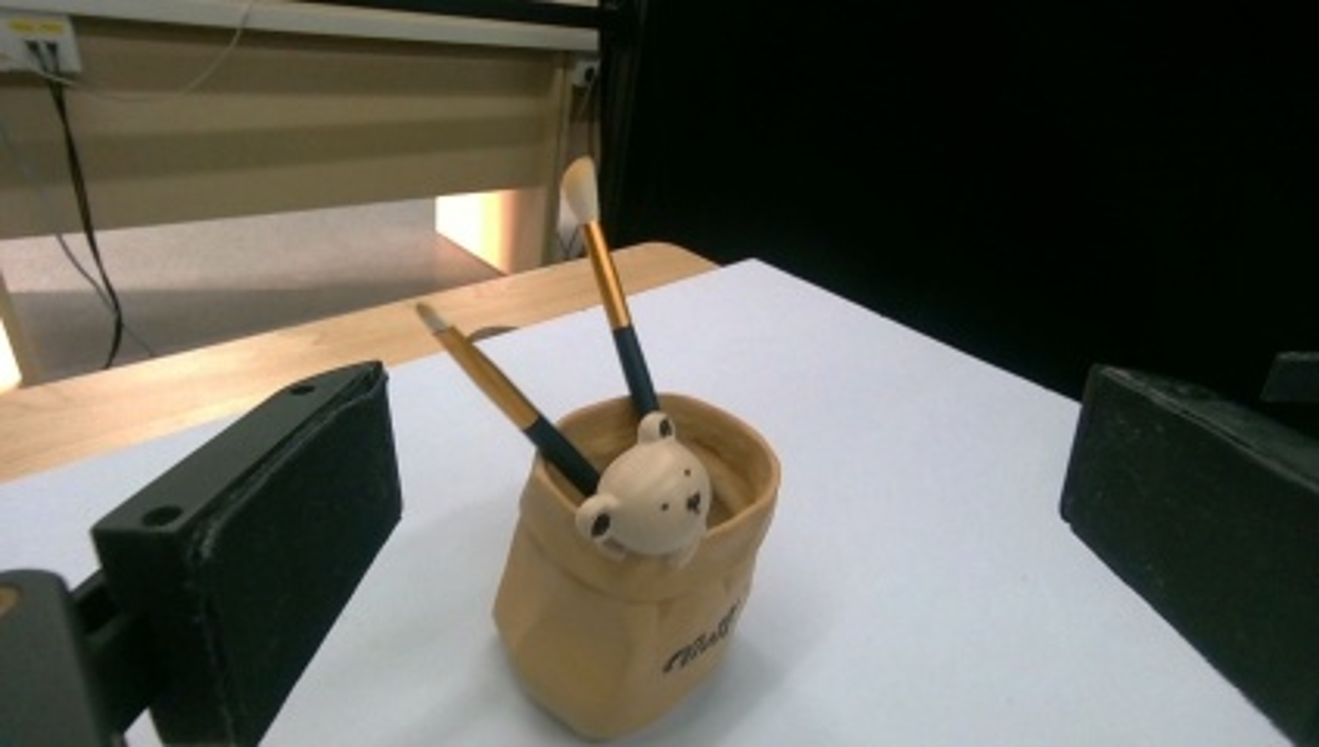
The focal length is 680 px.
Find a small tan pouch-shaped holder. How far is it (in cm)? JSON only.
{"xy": [617, 627], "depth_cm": 17.9}
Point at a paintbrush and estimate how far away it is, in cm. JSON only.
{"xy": [486, 378], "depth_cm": 17.4}
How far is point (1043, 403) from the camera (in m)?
0.439
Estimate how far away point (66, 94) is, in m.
1.082
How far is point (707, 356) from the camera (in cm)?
42.4
